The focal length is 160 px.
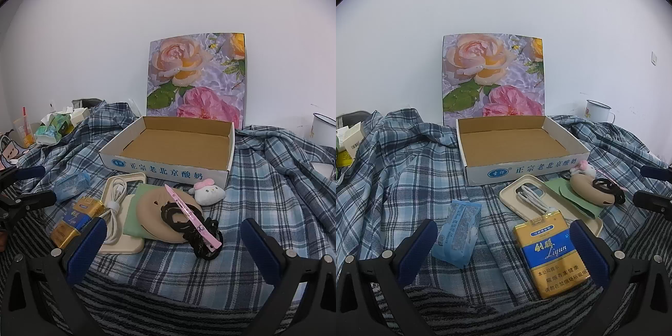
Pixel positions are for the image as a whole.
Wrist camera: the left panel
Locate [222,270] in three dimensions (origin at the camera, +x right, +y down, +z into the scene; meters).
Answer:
(0.055, 0.104, 0.131)

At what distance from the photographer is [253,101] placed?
415 millimetres

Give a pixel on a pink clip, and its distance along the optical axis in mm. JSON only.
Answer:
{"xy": [191, 220], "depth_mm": 151}

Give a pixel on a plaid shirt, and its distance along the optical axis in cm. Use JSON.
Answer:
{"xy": [276, 186], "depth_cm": 20.8}

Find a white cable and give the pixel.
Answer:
(116, 209)

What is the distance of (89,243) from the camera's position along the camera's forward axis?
2.94 inches

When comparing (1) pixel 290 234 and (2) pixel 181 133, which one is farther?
(2) pixel 181 133

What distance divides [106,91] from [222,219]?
0.680 m

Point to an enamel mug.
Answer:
[327, 133]

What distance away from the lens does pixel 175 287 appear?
12.3 centimetres

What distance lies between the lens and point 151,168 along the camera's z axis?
25.7 centimetres

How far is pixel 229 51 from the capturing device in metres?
0.314

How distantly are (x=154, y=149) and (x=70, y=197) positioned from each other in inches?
7.86

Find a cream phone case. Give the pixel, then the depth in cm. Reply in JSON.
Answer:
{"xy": [124, 246], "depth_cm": 16.5}

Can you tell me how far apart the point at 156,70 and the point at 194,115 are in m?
0.194

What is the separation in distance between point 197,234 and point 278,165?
8.54 inches

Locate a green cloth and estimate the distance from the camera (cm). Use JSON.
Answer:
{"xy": [133, 217], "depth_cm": 17.7}

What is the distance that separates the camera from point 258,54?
322mm

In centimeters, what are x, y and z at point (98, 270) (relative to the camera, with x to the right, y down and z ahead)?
(-8.0, 11.5, 14.0)

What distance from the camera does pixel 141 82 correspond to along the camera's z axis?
0.531m

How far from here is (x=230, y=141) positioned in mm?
301

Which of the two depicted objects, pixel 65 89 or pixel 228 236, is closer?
pixel 228 236

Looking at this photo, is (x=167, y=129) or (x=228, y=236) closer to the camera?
(x=228, y=236)
